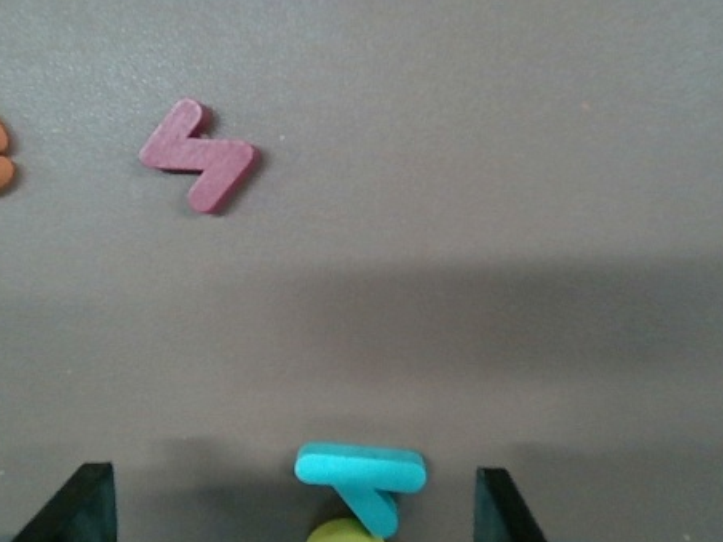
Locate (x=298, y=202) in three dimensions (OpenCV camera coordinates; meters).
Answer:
(-0.017, -0.019, 0.166)

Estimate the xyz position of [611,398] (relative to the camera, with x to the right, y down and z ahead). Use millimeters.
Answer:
(68, 35, 172)

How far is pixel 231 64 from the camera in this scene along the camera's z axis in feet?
0.53

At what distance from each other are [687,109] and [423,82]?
6.9cm

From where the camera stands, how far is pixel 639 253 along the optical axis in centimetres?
16.7

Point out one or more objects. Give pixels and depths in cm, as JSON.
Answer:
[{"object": "teal y-shape", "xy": [362, 472], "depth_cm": 16.8}]

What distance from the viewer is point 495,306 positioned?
169 mm

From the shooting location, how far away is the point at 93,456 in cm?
17.6

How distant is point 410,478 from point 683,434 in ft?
0.25

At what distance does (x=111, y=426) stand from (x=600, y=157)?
154 mm

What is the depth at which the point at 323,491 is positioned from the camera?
17.6 centimetres

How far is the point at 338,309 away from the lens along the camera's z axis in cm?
16.9

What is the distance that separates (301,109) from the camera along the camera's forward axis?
16.3 cm

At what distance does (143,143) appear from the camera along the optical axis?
0.16 m

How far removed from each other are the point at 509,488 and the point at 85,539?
0.303 ft
